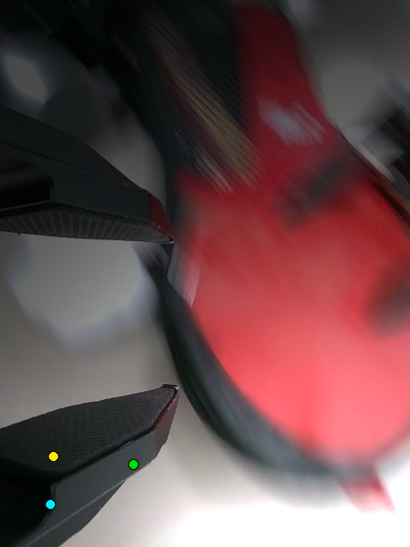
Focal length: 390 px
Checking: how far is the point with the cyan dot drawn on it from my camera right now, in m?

0.059

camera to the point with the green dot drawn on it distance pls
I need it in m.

0.073

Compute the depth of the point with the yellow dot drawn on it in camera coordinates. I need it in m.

0.065

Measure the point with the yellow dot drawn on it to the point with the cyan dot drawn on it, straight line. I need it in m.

0.008

